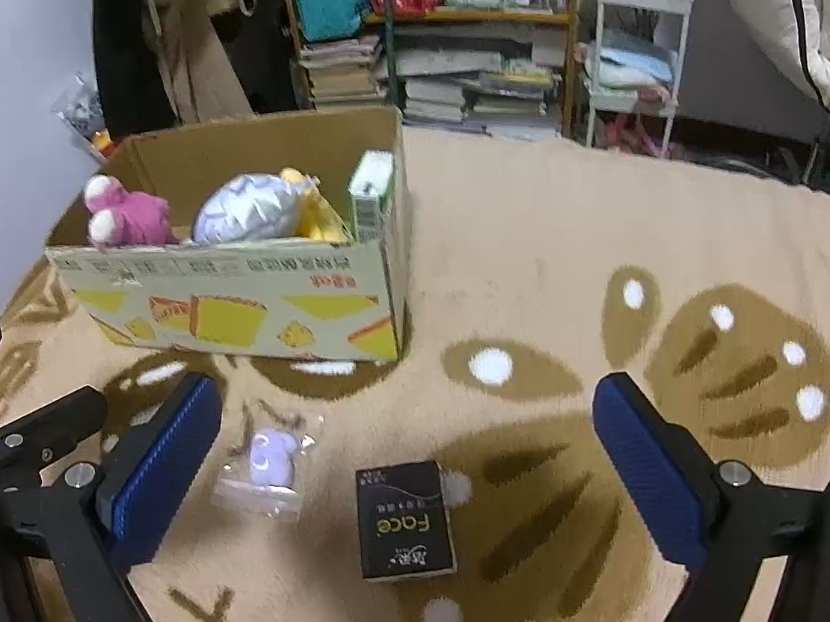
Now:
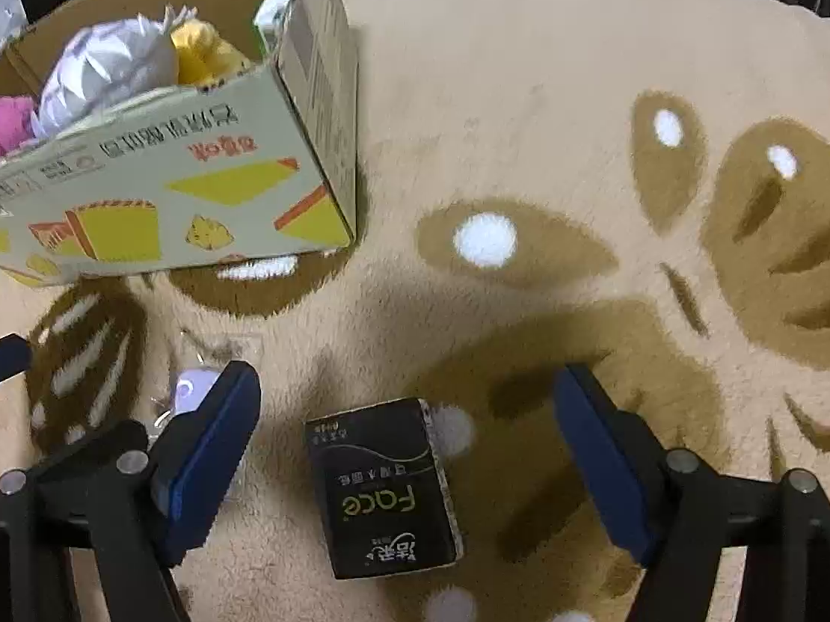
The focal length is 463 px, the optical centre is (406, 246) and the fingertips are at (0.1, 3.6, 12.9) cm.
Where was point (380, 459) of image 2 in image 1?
[407, 496]
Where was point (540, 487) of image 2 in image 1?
[513, 530]
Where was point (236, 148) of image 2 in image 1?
[342, 283]
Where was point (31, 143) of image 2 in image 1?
[192, 244]
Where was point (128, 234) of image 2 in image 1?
[233, 324]
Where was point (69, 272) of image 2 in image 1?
[164, 340]
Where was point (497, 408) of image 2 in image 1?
[488, 476]
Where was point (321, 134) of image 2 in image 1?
[395, 284]
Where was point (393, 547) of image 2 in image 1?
[410, 555]
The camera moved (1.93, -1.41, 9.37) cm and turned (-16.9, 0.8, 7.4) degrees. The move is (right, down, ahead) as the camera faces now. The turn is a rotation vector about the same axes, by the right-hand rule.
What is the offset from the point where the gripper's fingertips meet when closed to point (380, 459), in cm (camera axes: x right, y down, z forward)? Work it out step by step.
Match in image 1: (407, 496)
Lens distortion: too large to triangulate
Depth by eye ≈ 15.2 cm
Right of the camera ≈ -0.9 cm
Down from the camera ≈ 7.6 cm
From the fingertips = (right, down, depth) - fingertips = (-0.9, 7.6, 15.2) - (0.1, 3.6, 12.9) = (-1.0, 4.0, 2.3) cm
Between the fingers? no
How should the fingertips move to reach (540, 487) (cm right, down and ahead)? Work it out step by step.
Match in image 1: (513, 530)
Lens distortion: too large to triangulate
Depth by eye ≈ 15.4 cm
Right of the camera ≈ 5.1 cm
Down from the camera ≈ 9.2 cm
From the fingertips = (right, down, depth) - fingertips = (5.1, 9.2, 15.4) - (0.1, 3.6, 12.9) = (5.0, 5.6, 2.5) cm
Between the fingers? no
